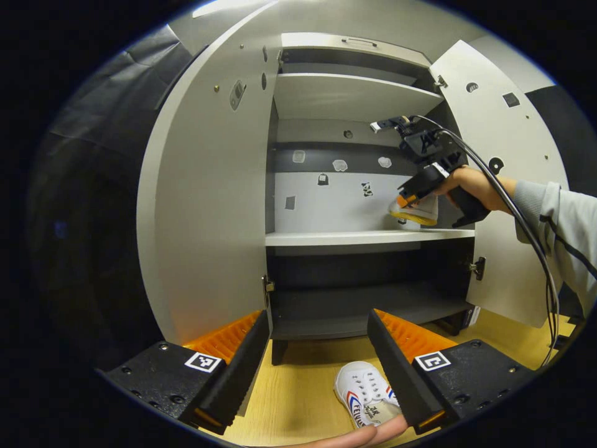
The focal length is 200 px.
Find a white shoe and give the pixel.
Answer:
[362, 389]

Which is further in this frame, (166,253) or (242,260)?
(242,260)

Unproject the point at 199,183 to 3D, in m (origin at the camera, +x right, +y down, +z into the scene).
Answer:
(-0.067, -0.031, 0.119)

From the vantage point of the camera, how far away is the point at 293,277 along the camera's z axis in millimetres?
569

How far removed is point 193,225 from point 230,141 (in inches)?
4.02

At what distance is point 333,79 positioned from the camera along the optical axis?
373 millimetres

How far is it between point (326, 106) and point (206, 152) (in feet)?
1.777

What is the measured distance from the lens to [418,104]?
413mm

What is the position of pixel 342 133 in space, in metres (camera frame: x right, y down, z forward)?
(0.138, -0.336, 0.573)

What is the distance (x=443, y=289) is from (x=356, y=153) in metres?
0.532

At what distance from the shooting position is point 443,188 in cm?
27.1

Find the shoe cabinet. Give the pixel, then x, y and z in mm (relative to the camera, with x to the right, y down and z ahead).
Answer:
[355, 93], at (148, -418, 428)

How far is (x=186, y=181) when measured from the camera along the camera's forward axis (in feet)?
0.336

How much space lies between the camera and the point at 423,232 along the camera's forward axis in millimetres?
327

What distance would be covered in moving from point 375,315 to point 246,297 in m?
0.143

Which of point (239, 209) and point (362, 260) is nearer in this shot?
point (239, 209)

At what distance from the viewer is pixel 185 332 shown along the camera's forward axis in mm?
84

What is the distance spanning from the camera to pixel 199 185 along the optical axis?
0.119m

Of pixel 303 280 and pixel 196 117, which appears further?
pixel 303 280
